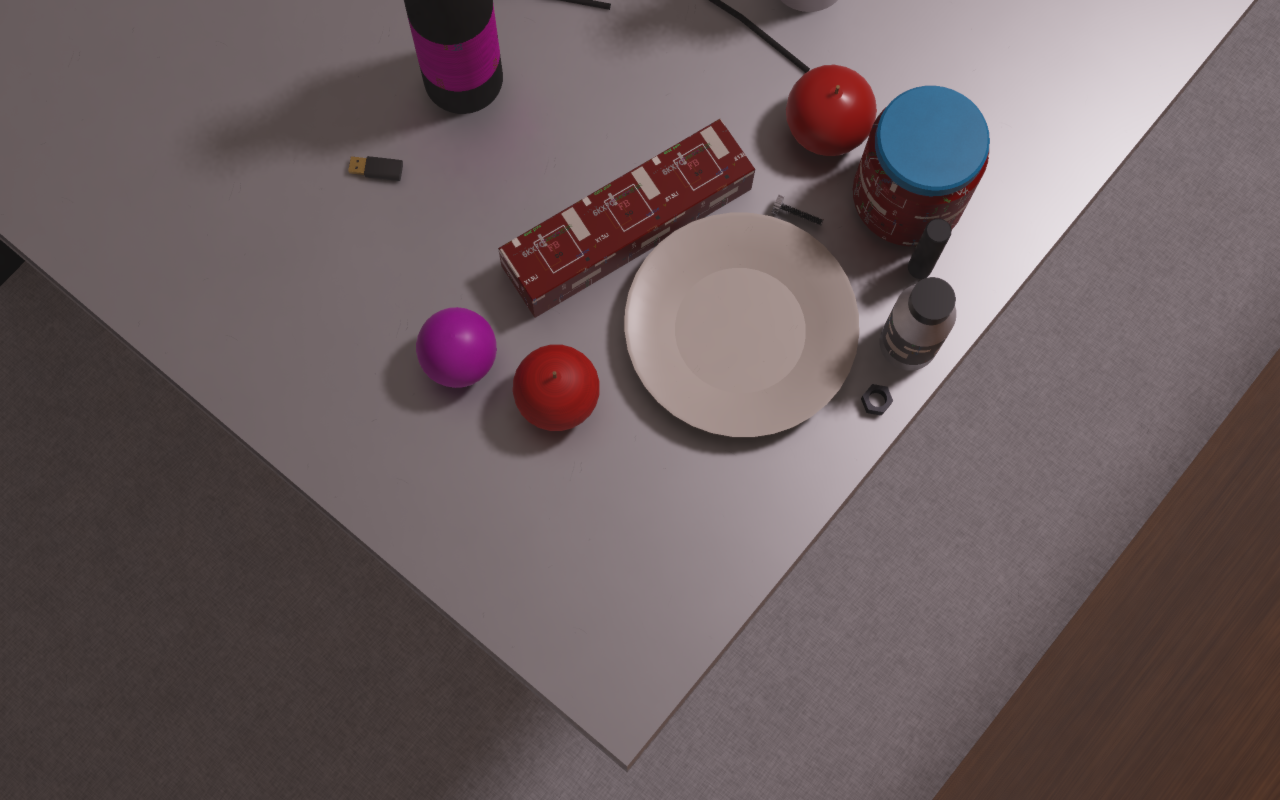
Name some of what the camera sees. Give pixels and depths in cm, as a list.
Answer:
- nut (878, 390): 127.1 cm
- bolt (794, 211): 130.3 cm

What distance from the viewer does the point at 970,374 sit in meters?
2.226

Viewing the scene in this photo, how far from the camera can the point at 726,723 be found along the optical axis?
211.1 centimetres

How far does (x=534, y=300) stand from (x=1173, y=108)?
53.45 inches

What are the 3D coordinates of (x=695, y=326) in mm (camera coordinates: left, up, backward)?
(-40, 53, -1285)

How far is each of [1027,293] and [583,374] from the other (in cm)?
116.4

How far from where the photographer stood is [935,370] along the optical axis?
1283 millimetres

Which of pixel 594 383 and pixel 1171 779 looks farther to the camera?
pixel 594 383

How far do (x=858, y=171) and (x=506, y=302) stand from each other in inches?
10.70

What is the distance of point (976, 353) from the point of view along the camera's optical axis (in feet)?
7.326

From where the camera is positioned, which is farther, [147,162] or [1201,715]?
[147,162]

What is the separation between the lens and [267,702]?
2.109 m

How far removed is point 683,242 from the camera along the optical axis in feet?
4.221

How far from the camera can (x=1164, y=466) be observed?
7.214ft

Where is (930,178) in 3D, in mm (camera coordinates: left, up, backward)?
(-197, 150, -1203)

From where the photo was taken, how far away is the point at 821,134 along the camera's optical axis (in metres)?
1.277

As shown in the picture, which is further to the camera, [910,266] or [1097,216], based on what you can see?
[1097,216]

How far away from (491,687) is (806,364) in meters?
0.966
